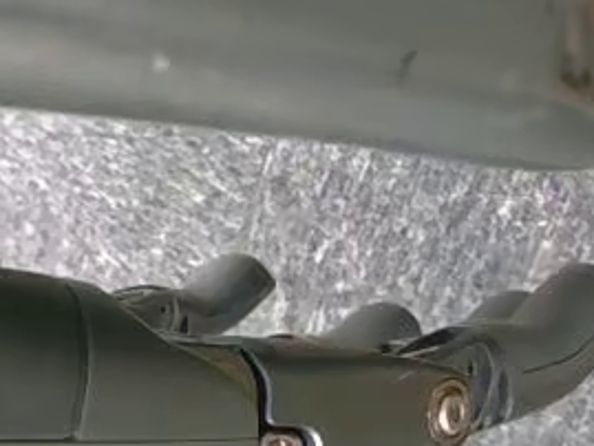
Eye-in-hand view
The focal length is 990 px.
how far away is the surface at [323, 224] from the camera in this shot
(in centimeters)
60.9
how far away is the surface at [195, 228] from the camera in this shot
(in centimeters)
66.8
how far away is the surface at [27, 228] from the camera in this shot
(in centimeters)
76.1
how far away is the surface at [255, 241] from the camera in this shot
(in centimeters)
63.9
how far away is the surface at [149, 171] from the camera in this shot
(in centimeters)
68.9
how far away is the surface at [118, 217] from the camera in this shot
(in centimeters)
70.8
